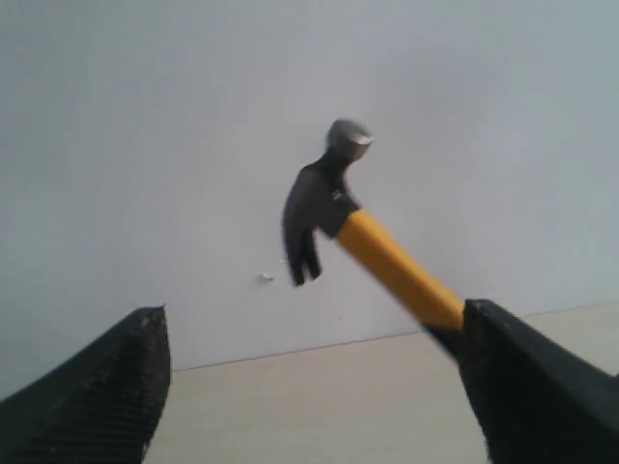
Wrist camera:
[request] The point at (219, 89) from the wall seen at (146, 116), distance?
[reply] 7.6 cm
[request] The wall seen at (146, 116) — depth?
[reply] 47.0 cm
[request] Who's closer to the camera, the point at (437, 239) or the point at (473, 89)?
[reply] the point at (473, 89)
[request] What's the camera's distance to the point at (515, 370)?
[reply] 9.2 cm
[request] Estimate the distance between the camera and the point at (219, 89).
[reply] 46.7 cm
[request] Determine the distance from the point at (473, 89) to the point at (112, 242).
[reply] 42.0 cm
